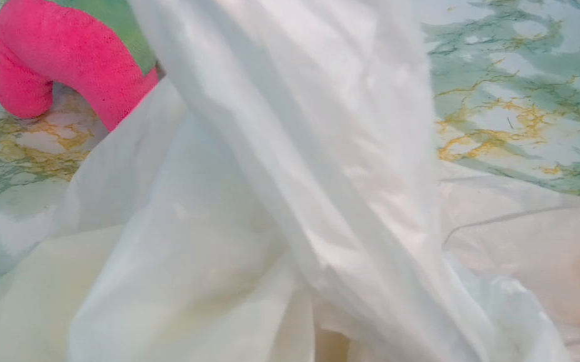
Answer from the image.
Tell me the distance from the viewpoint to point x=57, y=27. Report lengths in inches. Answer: Roughly 7.8 inches from the viewpoint.
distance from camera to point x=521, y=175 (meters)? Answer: Depth: 0.275 meters.
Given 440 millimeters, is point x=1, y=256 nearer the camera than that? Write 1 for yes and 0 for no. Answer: 1
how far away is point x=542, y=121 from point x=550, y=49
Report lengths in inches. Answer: It comes to 3.7 inches.
